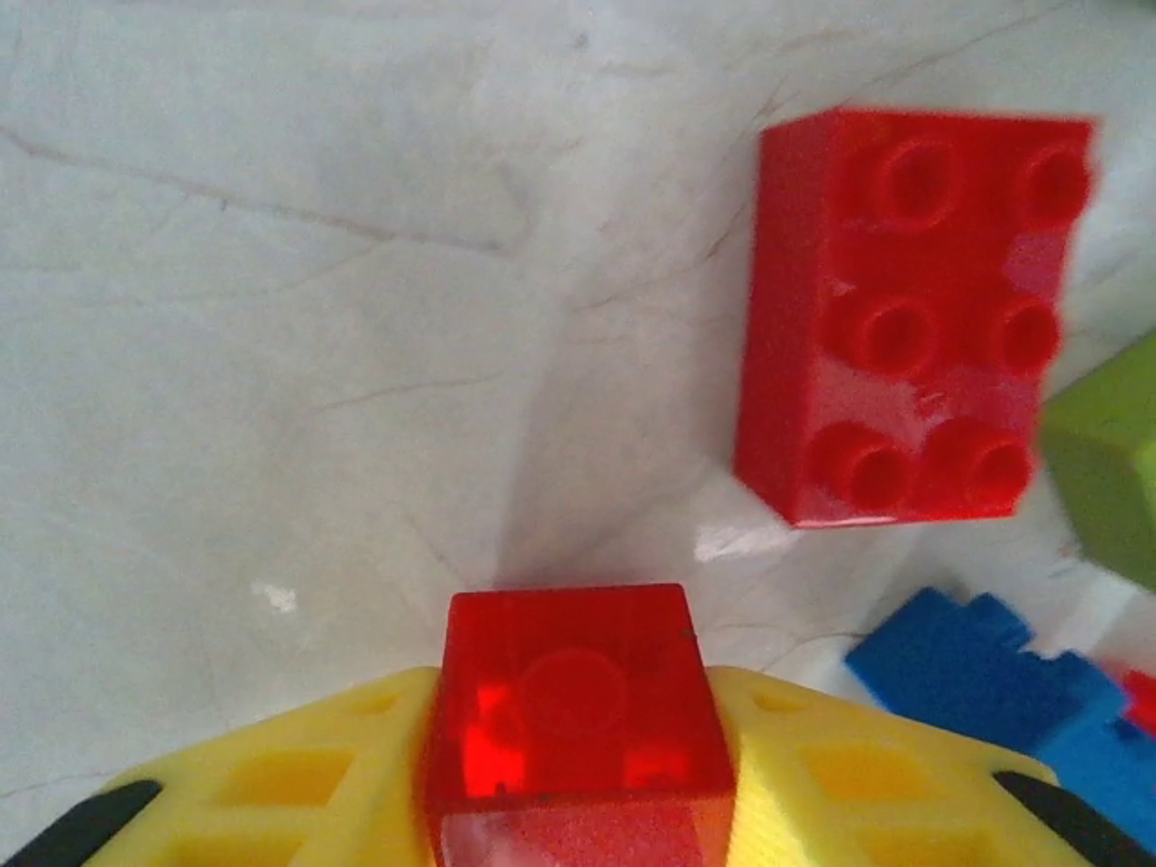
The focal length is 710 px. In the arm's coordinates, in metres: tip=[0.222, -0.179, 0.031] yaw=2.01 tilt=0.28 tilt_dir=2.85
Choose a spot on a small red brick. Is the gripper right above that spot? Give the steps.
Small red brick: pixel (575, 696)
Going straight down, the gripper lands at: (573, 704)
Error right in the image: about -0.003 m
Error up in the image: about 0.010 m
Image right, in the arm's axes = (cos(yaw), sin(yaw)) = (cos(2.01), sin(2.01)) = (-0.425, 0.905)
Image up, in the arm's axes = (-sin(yaw), cos(yaw)) = (-0.905, -0.425)
Move = error right * image right + error up * image up = -0.003 * (-0.425, 0.905) + 0.010 * (-0.905, -0.425) = (-0.008, -0.007) m
Target = tip + move = (0.222, -0.179) + (-0.008, -0.007) = (0.214, -0.186) m
Distance to move = sqrt((-0.008)^2 + (-0.007)^2) = 0.011 m
Lined up (within 0.02 m)? 0.011 < 0.02, so yes
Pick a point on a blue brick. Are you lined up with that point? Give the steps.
Blue brick: pixel (985, 678)
Going straight down, the gripper lands at: (573, 704)
Error right in the image: about 0.057 m
Error up in the image: about 0.000 m
Image right, in the arm's axes = (cos(yaw), sin(yaw)) = (cos(2.01), sin(2.01)) = (-0.425, 0.905)
Image up, in the arm's axes = (-sin(yaw), cos(yaw)) = (-0.905, -0.425)
Move = error right * image right + error up * image up = 0.057 * (-0.425, 0.905) + 0.000 * (-0.905, -0.425) = (-0.024, 0.052) m
Target = tip + move = (0.222, -0.179) + (-0.024, 0.052) = (0.198, -0.127) m
Distance to move = sqrt((-0.024)^2 + 0.052^2) = 0.057 m
Lined up (within 0.02 m)? 0.057 >= 0.02, so no
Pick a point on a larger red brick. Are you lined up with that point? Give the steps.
Larger red brick: pixel (913, 316)
Going straight down, the gripper lands at: (573, 704)
Error right in the image: about 0.036 m
Error up in the image: about 0.051 m
Image right, in the arm's axes = (cos(yaw), sin(yaw)) = (cos(2.01), sin(2.01)) = (-0.425, 0.905)
Image up, in the arm's axes = (-sin(yaw), cos(yaw)) = (-0.905, -0.425)
Move = error right * image right + error up * image up = 0.036 * (-0.425, 0.905) + 0.051 * (-0.905, -0.425) = (-0.061, 0.011) m
Target = tip + move = (0.222, -0.179) + (-0.061, 0.011) = (0.161, -0.168) m
Distance to move = sqrt((-0.061)^2 + 0.011^2) = 0.062 m
Lined up (within 0.02 m)? 0.062 >= 0.02, so no
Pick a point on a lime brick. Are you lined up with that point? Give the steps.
Lime brick: pixel (1106, 479)
Going straight down, the gripper lands at: (573, 704)
Error right in the image: about 0.077 m
Error up in the image: about 0.026 m
Image right, in the arm's axes = (cos(yaw), sin(yaw)) = (cos(2.01), sin(2.01)) = (-0.425, 0.905)
Image up, in the arm's axes = (-sin(yaw), cos(yaw)) = (-0.905, -0.425)
Move = error right * image right + error up * image up = 0.077 * (-0.425, 0.905) + 0.026 * (-0.905, -0.425) = (-0.056, 0.059) m
Target = tip + move = (0.222, -0.179) + (-0.056, 0.059) = (0.166, -0.120) m
Distance to move = sqrt((-0.056)^2 + 0.059^2) = 0.081 m
Lined up (within 0.02 m)? 0.081 >= 0.02, so no
